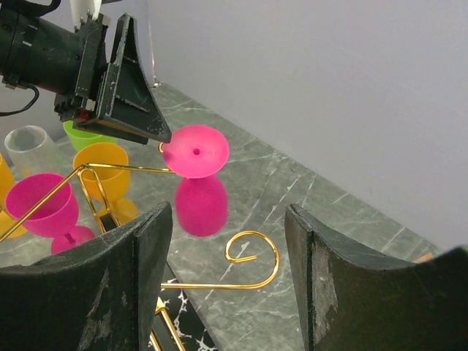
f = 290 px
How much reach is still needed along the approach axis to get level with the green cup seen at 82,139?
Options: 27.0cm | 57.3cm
27.0cm
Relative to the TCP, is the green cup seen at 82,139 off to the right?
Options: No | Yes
No
